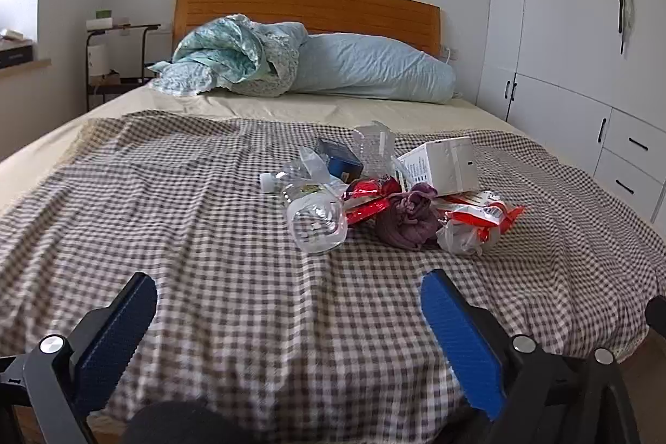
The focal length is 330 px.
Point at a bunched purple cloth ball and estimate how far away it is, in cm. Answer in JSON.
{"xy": [408, 219], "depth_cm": 39.4}
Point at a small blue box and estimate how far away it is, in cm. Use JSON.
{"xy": [340, 157], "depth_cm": 55.0}
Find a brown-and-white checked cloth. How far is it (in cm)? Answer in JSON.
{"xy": [194, 230], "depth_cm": 40.1}
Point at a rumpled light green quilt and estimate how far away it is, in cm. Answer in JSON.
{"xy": [232, 57], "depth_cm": 121.8}
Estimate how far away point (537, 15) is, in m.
1.41
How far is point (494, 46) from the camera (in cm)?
192.1
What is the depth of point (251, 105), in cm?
114.1
